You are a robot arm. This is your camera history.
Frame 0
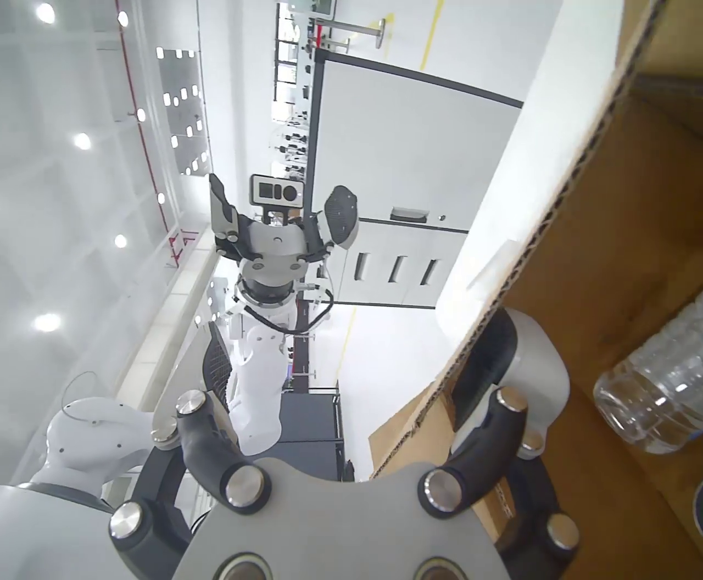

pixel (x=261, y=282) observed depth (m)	0.297
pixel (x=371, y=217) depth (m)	0.800
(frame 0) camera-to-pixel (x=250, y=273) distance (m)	0.281
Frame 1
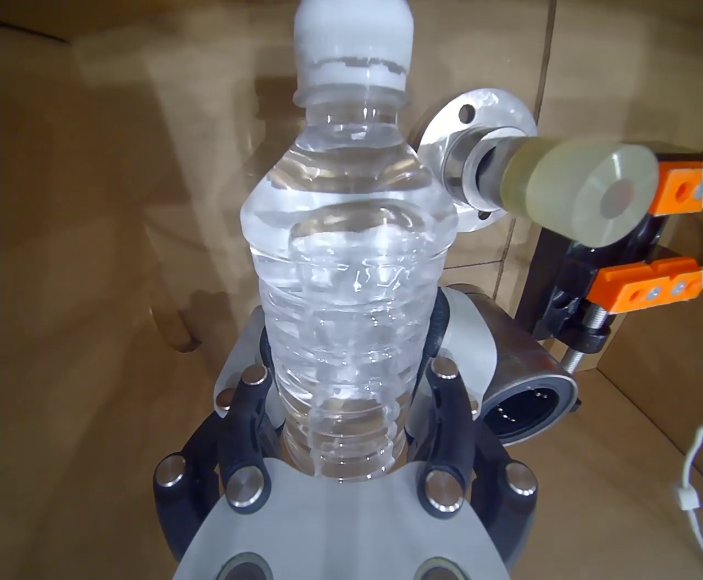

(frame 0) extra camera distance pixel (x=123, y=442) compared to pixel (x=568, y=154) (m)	0.115
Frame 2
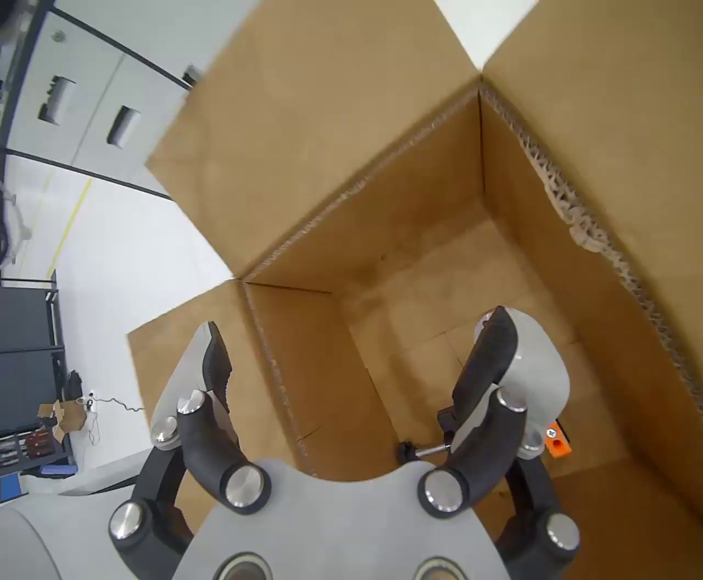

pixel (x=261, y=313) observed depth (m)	0.248
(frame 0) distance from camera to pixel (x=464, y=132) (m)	0.657
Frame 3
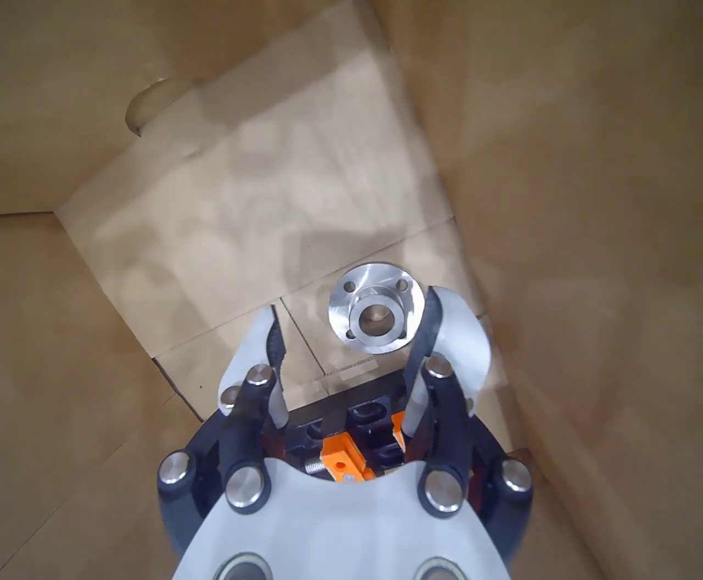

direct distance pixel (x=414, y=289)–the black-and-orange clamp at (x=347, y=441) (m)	0.098
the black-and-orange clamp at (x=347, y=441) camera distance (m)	0.158
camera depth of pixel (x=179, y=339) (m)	0.188
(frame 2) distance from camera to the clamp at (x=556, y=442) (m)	0.240
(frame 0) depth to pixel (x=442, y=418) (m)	0.221
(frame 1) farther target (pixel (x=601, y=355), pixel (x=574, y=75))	pixel (x=601, y=355)
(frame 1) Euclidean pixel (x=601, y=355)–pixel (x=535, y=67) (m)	0.219
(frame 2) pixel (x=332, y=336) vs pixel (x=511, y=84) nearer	pixel (x=511, y=84)
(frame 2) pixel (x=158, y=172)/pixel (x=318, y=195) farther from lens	pixel (x=158, y=172)
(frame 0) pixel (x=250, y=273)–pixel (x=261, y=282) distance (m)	0.019
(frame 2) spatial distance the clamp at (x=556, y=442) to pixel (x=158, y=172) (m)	0.439
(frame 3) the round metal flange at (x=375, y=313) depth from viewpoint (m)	0.166
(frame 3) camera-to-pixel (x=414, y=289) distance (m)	0.159
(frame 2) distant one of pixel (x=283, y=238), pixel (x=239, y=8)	pixel (x=239, y=8)
